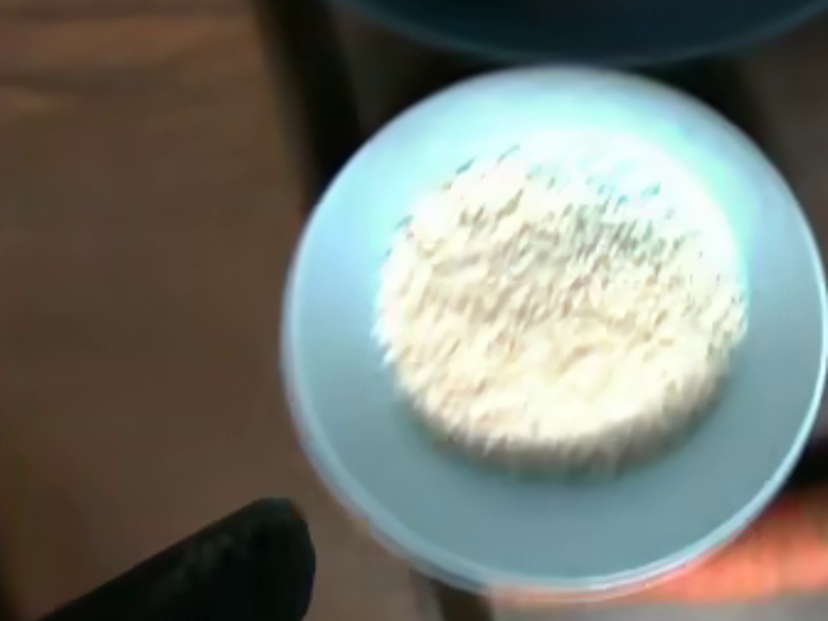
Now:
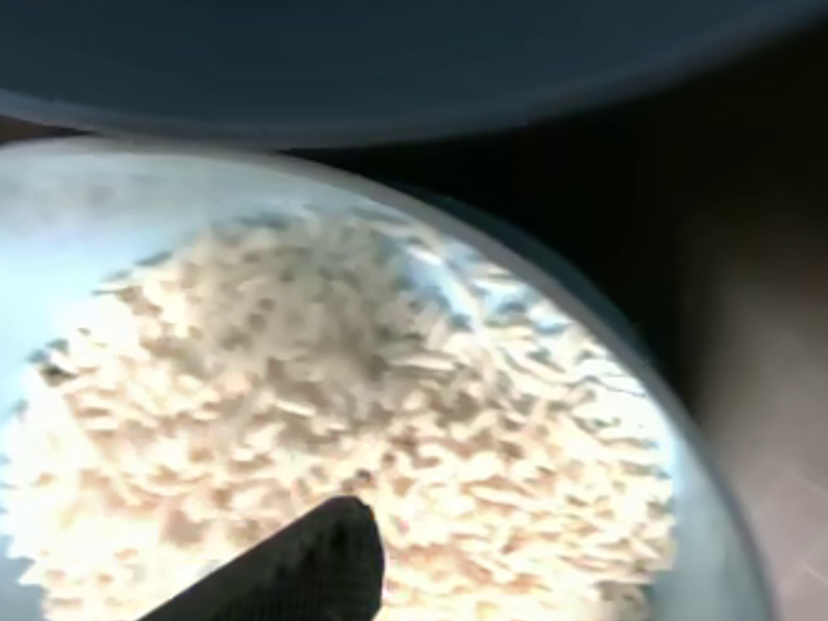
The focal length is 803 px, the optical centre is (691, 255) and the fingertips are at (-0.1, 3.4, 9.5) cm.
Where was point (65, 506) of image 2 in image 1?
[414, 308]
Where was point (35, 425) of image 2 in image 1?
[396, 262]
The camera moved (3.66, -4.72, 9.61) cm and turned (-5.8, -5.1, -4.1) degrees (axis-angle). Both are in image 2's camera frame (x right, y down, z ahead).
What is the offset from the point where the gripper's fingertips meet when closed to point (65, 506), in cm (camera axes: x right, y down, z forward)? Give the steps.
Match in image 1: (414, 308)
Lens distortion: small
Corrected for the turn = (414, 308) rotated by (5.8, 5.1, 4.1) degrees = (492, 209)
Parallax in x = 492 - 65 = 427 px
Pixels from centre = 492 - 691 = -199 px
Depth = (focal length * move right - pixels from centre * move ahead) / parallax = (803 * 3.66 - (-199) * 9.61) / 427 = (2938.98 - (-1912.39)) / 427 = 4851.37 / 427 = 11.4 cm
Right of the camera = (x - centre x) * depth / focal length = (65 - 691) * 11.4 / 803 = -8.9 cm
Down from the camera = (y - centre y) * depth / focal length = (506 - 255) * 11.4 / 803 = 3.6 cm
From the fingertips = (right, down, depth) - fingertips = (-8.9, 3.6, 11.4) - (-0.1, 3.4, 9.5) = (-8.8, 0.2, 1.9) cm
Between the fingers? no
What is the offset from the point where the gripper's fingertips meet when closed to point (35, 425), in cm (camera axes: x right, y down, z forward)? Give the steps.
Match in image 1: (396, 262)
Lens distortion: small
Corrected for the turn = (396, 262) rotated by (5.8, 5.1, 4.1) degrees = (477, 163)
Parallax in x = 477 - 35 = 442 px
Pixels from centre = 477 - 691 = -214 px
Depth = (focal length * move right - pixels from centre * move ahead) / parallax = (803 * 3.66 - (-214) * 9.61) / 442 = (2938.98 - (-2056.54)) / 442 = 4995.52 / 442 = 11.3 cm
Right of the camera ~ -9.4 cm
Down from the camera ~ 2.4 cm
From the fingertips = (right, down, depth) - fingertips = (-9.4, 2.4, 11.3) - (-0.1, 3.4, 9.5) = (-9.3, -1.0, 1.8) cm
Between the fingers? no
